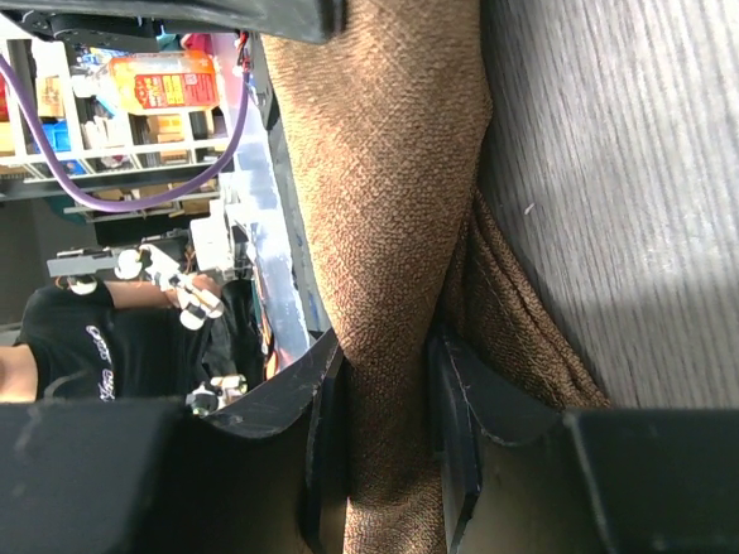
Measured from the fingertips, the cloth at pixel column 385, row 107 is 7.4 cm away.
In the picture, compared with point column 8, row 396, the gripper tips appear higher.
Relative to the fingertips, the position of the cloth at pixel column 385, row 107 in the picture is higher.
